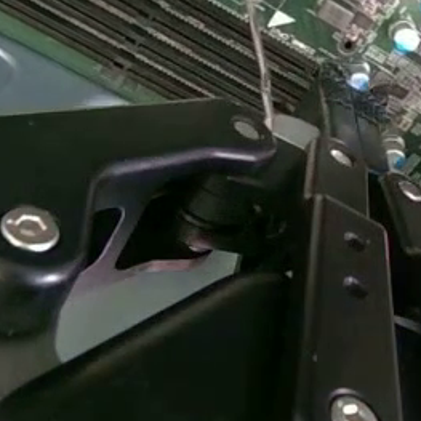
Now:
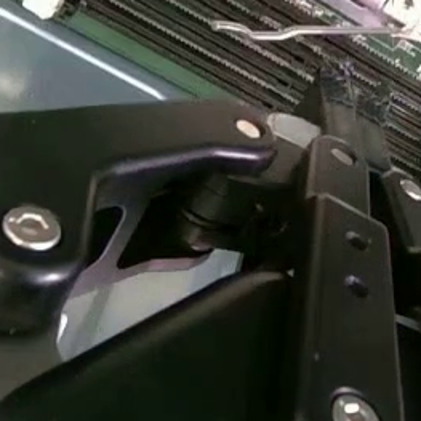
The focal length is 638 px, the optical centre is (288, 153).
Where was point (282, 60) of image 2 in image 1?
[129, 16]
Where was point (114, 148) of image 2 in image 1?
on the gripper
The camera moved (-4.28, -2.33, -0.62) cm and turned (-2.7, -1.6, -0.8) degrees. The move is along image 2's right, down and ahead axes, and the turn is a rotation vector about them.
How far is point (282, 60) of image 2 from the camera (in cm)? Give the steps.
Same point in image 1: (129, 16)
Lens distortion: small
With the camera's turn undone = (129, 16) rotated by (2.7, 1.6, 0.8) degrees = (148, -17)
Parallax in x = 148 − 282 = -134 px
Pixels from centre = 148 − 288 = -140 px
Depth = (focal length × move right − pixels from centre × move ahead) / parallax = (638 × (-4.28) − (-140) × (-0.62)) / (-134) = (-2730.64 − 86.8) / (-134) = -2817.44 / (-134) = 21.0 cm
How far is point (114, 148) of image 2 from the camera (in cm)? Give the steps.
Same point in image 1: it moves with the camera, so can't triangulate
Depth ≈ 9.1 cm
